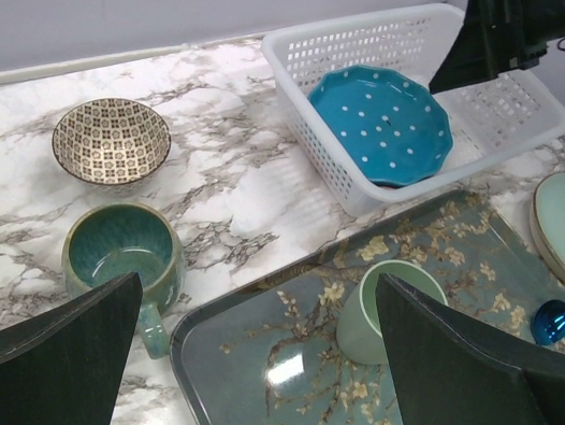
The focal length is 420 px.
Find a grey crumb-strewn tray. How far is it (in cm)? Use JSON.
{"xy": [219, 366], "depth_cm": 39.6}
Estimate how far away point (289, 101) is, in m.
0.511
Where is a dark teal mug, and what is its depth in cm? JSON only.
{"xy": [124, 253], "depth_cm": 41.6}
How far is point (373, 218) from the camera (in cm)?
52.2
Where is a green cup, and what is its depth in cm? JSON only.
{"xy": [359, 331], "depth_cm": 35.6}
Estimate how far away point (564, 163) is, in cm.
65.4
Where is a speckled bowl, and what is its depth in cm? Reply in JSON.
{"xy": [110, 140], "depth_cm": 48.1}
